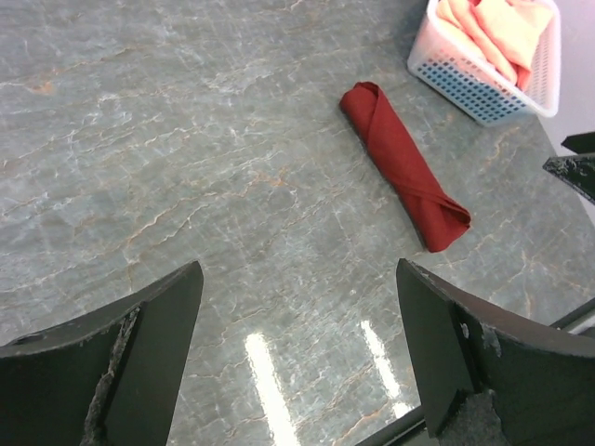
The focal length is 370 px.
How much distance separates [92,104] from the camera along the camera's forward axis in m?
0.376

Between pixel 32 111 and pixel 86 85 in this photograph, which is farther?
pixel 86 85

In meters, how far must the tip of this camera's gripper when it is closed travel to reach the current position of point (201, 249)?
0.248

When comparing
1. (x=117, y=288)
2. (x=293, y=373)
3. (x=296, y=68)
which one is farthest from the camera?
(x=296, y=68)

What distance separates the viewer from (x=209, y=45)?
461 mm

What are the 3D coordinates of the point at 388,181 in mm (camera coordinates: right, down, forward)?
(120, -60, 512)

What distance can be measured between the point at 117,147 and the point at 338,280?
0.920 ft

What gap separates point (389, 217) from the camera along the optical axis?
491 mm

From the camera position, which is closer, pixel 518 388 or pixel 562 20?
pixel 518 388

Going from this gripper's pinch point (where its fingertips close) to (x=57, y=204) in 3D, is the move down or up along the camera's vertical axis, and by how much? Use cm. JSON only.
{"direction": "up", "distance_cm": 3.7}

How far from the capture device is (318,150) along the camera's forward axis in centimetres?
47.9

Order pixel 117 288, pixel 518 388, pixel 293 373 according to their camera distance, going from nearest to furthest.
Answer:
pixel 518 388 < pixel 117 288 < pixel 293 373

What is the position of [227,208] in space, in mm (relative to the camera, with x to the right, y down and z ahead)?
(-83, -17, 401)

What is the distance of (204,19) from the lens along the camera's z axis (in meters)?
0.472

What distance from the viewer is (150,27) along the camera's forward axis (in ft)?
1.424

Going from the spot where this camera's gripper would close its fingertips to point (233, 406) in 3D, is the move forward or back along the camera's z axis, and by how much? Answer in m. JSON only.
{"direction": "forward", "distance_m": 0.190}

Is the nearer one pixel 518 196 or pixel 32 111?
pixel 32 111

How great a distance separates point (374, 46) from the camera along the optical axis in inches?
23.52

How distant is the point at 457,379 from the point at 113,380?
82 millimetres

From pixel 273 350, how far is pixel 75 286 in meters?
0.194

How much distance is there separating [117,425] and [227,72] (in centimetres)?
45.0

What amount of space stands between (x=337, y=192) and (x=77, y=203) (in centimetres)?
28.7

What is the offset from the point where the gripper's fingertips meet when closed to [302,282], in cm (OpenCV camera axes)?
(0.2, 4.7, 25.9)

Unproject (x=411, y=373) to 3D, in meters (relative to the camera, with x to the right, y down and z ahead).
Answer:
(0.129, 0.177, 0.429)

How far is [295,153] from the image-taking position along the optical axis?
0.462 meters

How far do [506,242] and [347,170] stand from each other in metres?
0.296

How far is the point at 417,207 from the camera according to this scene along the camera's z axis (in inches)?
18.80
